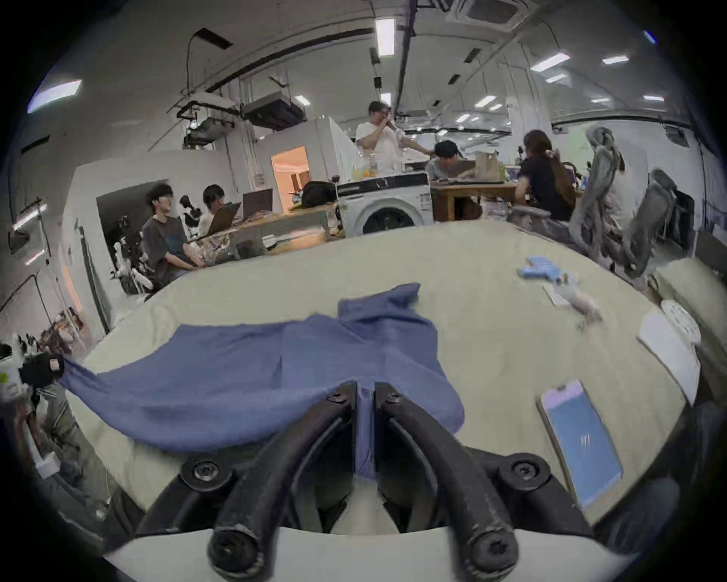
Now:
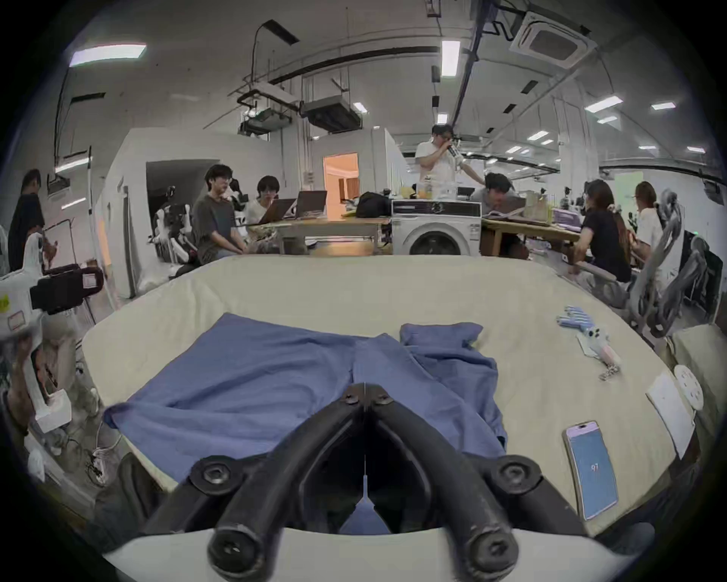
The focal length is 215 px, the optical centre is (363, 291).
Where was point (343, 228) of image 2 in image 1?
[290, 222]
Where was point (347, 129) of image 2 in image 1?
[291, 124]
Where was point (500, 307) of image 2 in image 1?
[449, 267]
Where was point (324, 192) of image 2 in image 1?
[268, 190]
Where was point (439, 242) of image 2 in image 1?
[393, 218]
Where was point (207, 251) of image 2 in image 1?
[165, 273]
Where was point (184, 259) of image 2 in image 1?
[149, 287]
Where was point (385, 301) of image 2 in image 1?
[328, 283]
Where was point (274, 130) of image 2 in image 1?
[218, 138]
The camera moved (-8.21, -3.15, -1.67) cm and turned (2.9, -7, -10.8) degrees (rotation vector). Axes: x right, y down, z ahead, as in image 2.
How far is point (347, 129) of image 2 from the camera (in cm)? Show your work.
Same point in image 1: (291, 124)
Lens distortion: too large to triangulate
Estimated depth ~ 508.0 cm
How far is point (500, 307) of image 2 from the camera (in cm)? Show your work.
Same point in image 1: (449, 267)
Lens distortion: too large to triangulate
Estimated depth ~ 50.3 cm
